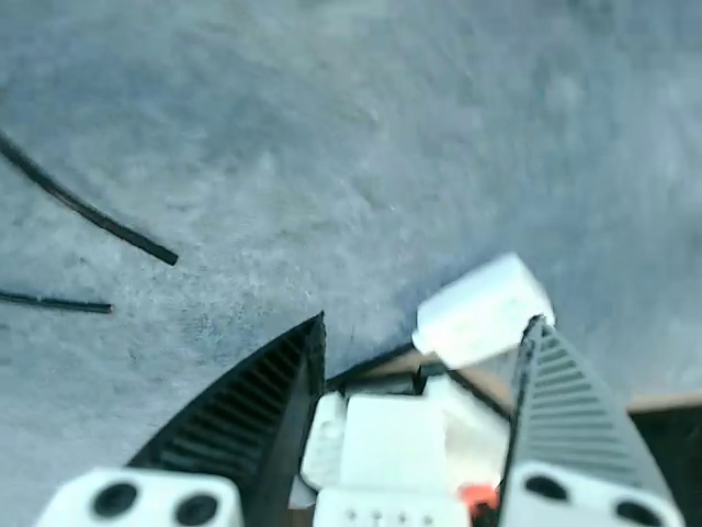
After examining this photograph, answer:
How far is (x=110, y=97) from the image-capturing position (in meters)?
0.175

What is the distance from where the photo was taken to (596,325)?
0.229 metres

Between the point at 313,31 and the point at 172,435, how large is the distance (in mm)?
134

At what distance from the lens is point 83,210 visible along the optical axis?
19.4 centimetres

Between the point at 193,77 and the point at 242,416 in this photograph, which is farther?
the point at 193,77

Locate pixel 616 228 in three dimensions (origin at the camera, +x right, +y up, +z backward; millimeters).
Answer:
(114, 12, -206)

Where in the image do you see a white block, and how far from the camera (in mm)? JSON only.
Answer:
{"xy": [483, 311], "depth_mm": 202}

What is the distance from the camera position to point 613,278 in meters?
0.217

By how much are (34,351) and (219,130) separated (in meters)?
0.136

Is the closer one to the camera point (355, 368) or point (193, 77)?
point (193, 77)

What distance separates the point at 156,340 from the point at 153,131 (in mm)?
95

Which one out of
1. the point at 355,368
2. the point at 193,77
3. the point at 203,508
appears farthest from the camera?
the point at 355,368

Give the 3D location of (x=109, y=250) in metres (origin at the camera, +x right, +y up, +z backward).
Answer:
(-0.093, 0.003, -0.203)

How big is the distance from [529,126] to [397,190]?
0.173 ft

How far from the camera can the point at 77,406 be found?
24.2cm

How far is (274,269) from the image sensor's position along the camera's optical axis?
0.209 m

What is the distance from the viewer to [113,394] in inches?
9.41

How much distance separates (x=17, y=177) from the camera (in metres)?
0.187
